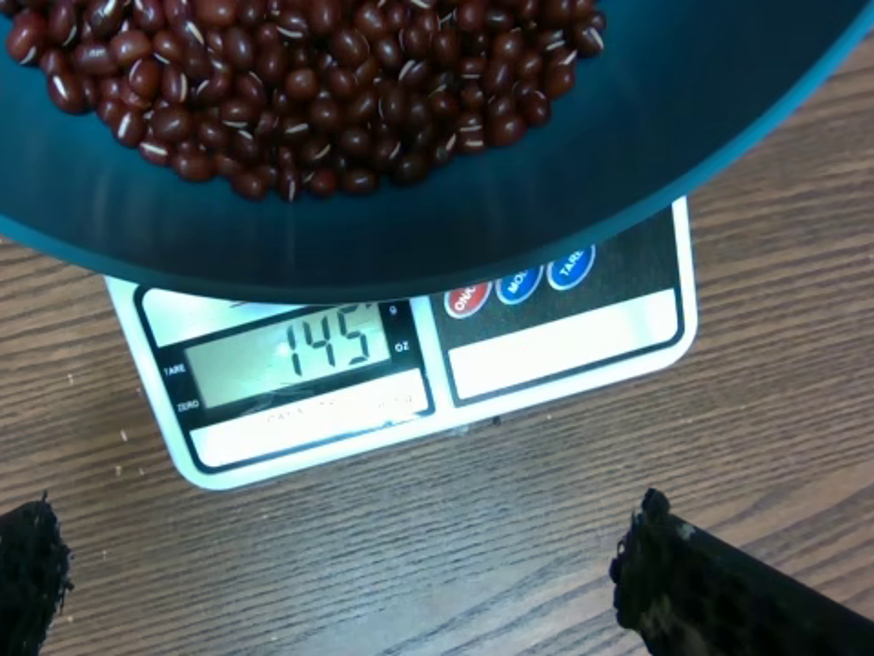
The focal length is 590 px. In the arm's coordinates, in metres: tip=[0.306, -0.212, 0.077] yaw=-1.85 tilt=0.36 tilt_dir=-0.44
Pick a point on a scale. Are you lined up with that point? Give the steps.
Scale: pixel (290, 385)
Spot straight below the gripper: (337, 426)
Offset right in the image ≈ -0.013 m
Offset up in the image ≈ 0.012 m
Image right, in the arm's axes = (cos(yaw), sin(yaw)) = (cos(-1.85), sin(-1.85)) = (-0.276, -0.961)
Image up, in the arm's axes = (-sin(yaw), cos(yaw)) = (0.961, -0.276)
Move = offset right × image right + offset up × image up = -0.013 × (-0.276, -0.961) + 0.012 × (0.961, -0.276) = (0.015, 0.009) m
New position = tip + move = (0.306, -0.212) + (0.015, 0.009) = (0.321, -0.203) m
Length of the move = √(0.015² + 0.009²) = 0.017 m
Lined up (within 0.02 m)? 0.017 < 0.02, so yes
